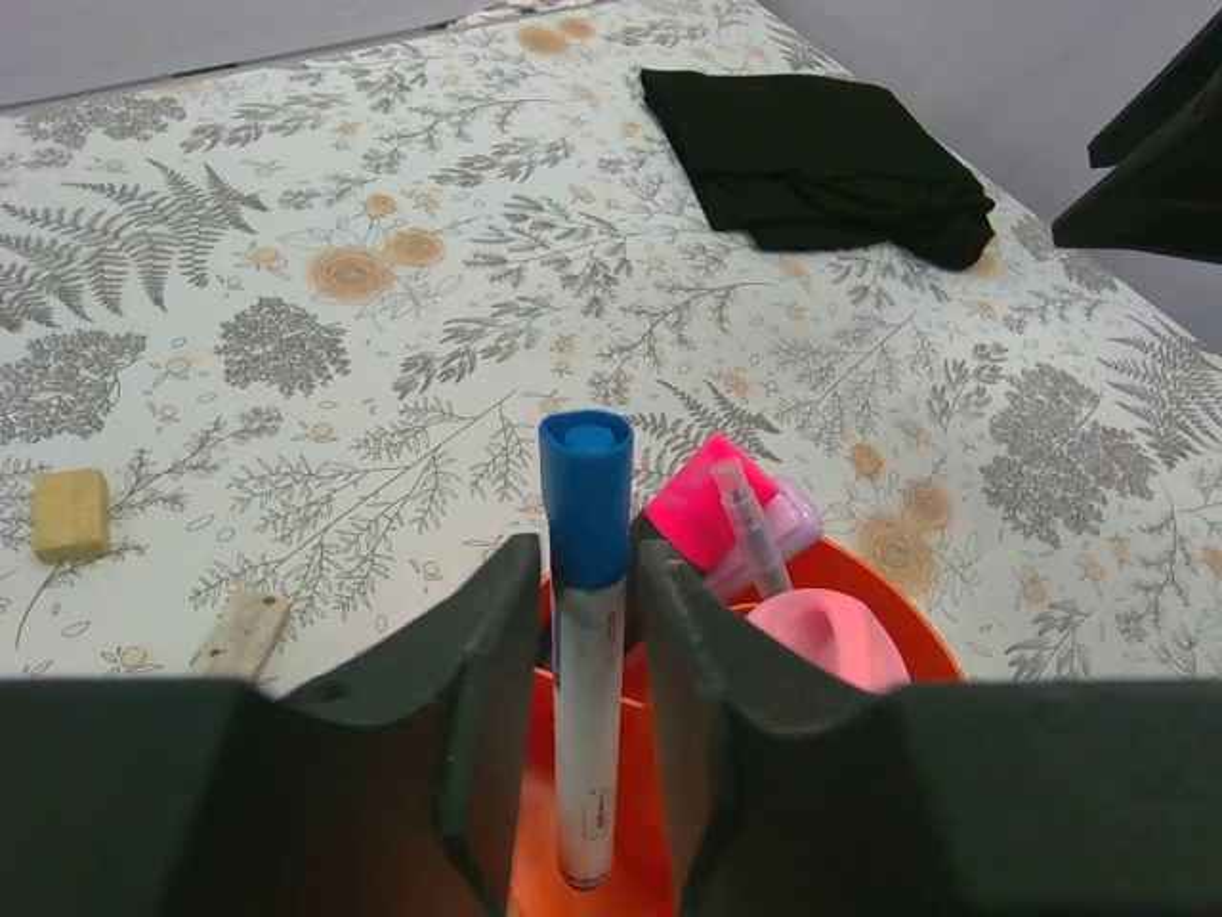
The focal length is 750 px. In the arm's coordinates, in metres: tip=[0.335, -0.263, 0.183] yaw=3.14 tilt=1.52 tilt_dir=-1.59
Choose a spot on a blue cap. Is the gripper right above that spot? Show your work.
Blue cap: at (583, 444)
Going straight down, the gripper lands at: (589, 555)
Error right in the image ≈ -0.008 m
Error up in the image ≈ 0.007 m
Image right, in the arm's axes = (cos(yaw), sin(yaw)) = (cos(3.14), sin(3.14)) = (-1.000, 0.002)
Image up, in the arm's axes = (-sin(yaw), cos(yaw)) = (-0.002, -1.000)
Move = error right × image right + error up × image up = -0.008 × (-1.000, 0.002) + 0.007 × (-0.002, -1.000) = (0.008, -0.007) m
New position = tip + move = (0.335, -0.263) + (0.008, -0.007) = (0.343, -0.270) m
Distance to move = √(0.008² + (-0.007)²) = 0.011 m
Lined up (within 0.02 m)? 0.011 < 0.02, so yes
